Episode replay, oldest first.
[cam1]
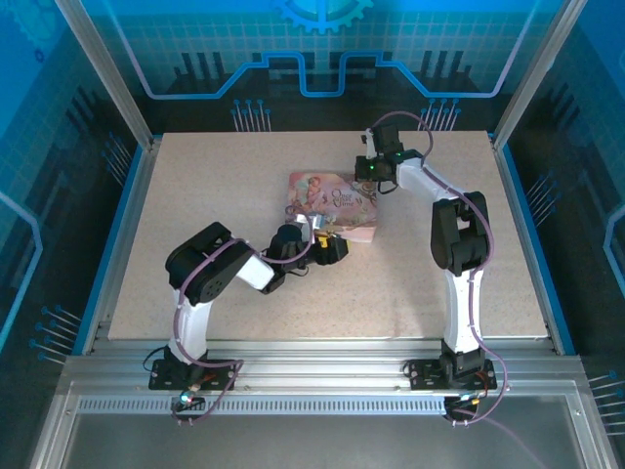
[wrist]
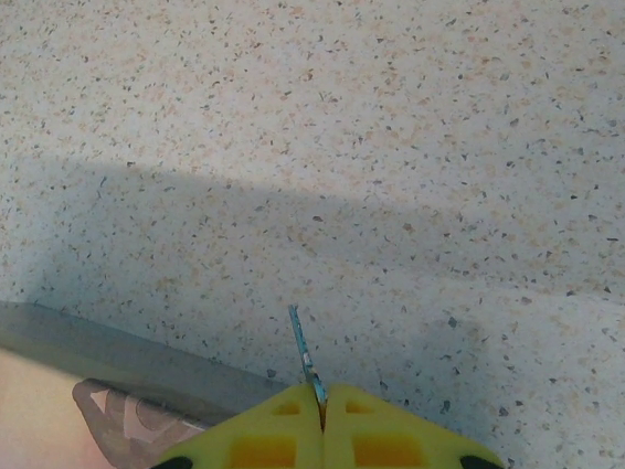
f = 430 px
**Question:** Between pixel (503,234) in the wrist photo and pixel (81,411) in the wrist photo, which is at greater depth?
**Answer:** pixel (503,234) in the wrist photo

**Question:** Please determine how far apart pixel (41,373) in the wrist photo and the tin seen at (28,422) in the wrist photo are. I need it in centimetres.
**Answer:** 1.2

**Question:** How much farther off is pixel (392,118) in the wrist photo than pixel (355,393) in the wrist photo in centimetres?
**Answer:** 10.9

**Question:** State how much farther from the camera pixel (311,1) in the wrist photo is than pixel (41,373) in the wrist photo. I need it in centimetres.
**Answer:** 10.9

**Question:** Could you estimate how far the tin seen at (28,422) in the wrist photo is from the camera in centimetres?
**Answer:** 10.8

